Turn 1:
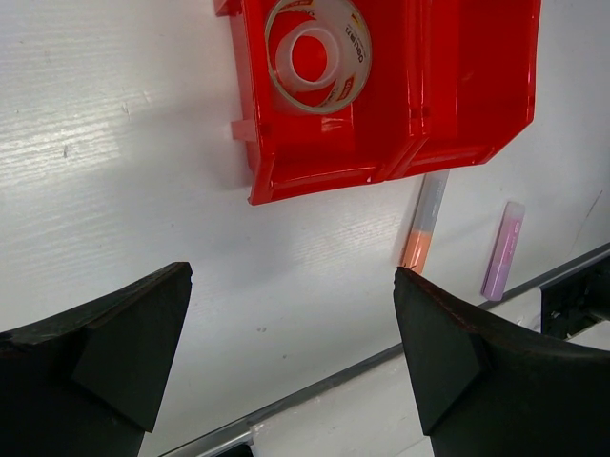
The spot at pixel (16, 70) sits 0.235 m from the camera.
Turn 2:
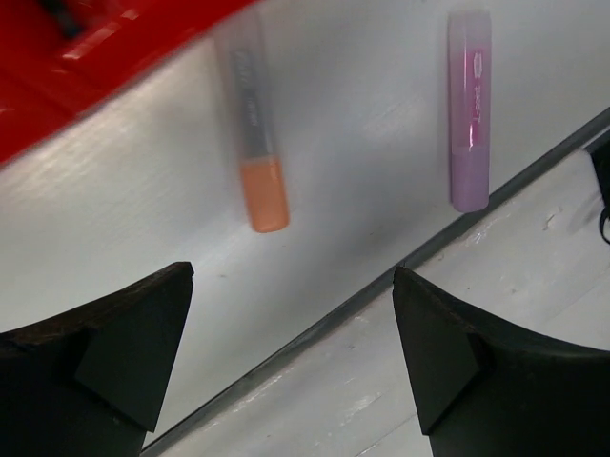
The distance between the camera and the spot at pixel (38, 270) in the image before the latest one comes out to 0.264 m.
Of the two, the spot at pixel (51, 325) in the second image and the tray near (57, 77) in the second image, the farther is the tray near (57, 77) in the second image.
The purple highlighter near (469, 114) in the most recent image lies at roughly 0.224 m from the camera.
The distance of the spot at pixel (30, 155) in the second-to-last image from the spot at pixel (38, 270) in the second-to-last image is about 0.081 m.
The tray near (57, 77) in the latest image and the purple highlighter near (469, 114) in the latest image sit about 0.211 m from each other.
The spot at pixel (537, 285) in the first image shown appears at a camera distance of 0.492 m.
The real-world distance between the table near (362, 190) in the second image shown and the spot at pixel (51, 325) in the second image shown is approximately 0.189 m.
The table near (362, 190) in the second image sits 0.242 m from the camera.
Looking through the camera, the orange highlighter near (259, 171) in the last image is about 0.208 m away.
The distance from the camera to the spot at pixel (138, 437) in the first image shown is 0.107 m.
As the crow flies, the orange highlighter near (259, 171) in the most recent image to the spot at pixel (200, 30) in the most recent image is 0.075 m.
